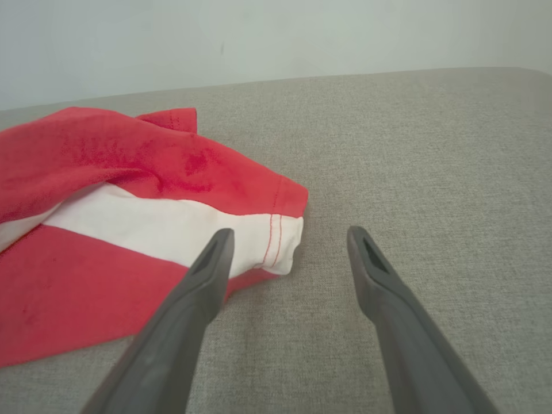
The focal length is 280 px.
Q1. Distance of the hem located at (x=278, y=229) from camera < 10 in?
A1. Yes.

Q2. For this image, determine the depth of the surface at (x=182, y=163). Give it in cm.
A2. Looks like 20.1 cm.

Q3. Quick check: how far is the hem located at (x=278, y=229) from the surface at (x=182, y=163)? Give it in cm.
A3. They're about 9.0 cm apart.

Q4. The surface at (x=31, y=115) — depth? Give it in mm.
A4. 376 mm or so.

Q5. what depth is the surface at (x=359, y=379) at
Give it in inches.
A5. The camera is 5.1 in from the surface at (x=359, y=379).

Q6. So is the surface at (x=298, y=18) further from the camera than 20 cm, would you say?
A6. Yes.

